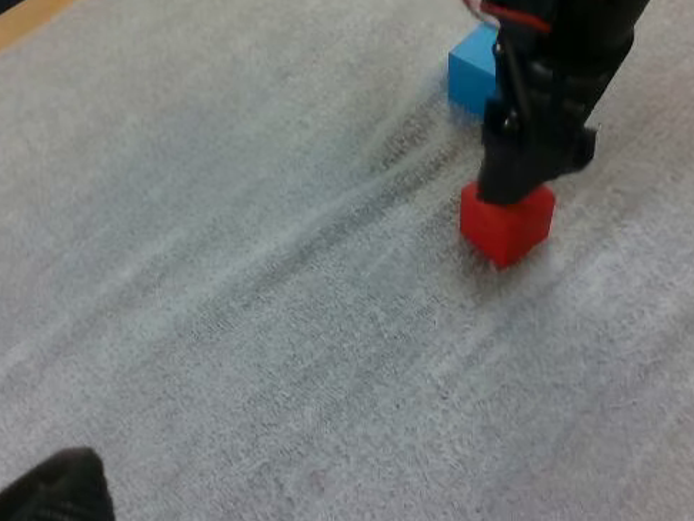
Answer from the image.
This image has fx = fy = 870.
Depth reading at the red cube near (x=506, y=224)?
487 millimetres
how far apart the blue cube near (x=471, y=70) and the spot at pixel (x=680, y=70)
153 millimetres
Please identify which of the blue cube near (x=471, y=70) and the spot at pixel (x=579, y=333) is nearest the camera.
the spot at pixel (x=579, y=333)
